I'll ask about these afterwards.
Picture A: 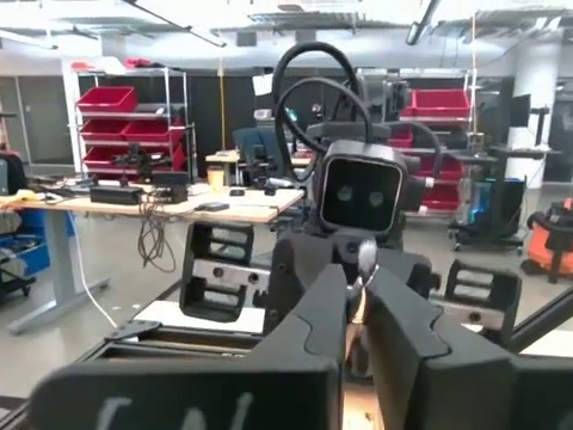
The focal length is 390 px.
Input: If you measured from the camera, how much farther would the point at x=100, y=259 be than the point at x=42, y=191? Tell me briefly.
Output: Looks like 116 centimeters.
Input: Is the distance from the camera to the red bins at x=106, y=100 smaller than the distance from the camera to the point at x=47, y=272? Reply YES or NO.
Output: NO.
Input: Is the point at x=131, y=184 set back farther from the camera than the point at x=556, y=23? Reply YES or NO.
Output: NO.
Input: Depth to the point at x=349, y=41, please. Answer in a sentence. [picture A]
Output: The point at x=349, y=41 sits about 451 centimeters away.
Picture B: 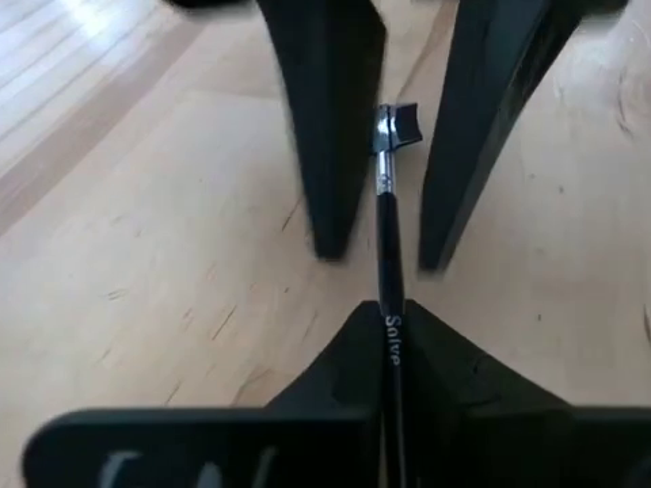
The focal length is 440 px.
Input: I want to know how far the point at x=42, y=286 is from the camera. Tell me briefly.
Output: 12 centimeters from the camera.
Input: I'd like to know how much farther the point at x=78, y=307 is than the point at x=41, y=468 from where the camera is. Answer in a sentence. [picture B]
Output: The point at x=78, y=307 is 8 centimeters farther back.
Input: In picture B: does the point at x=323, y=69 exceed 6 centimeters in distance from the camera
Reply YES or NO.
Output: YES.
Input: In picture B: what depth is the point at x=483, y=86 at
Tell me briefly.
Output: Approximately 8 centimeters.
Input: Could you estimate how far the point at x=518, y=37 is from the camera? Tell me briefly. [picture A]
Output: 422 centimeters from the camera.
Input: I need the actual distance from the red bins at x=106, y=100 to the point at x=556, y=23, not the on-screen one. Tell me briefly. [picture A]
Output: roughly 519 centimeters
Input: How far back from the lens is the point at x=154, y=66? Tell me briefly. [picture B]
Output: Somewhere near 17 centimeters.
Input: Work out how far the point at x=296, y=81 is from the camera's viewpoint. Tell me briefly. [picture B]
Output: About 9 centimeters.
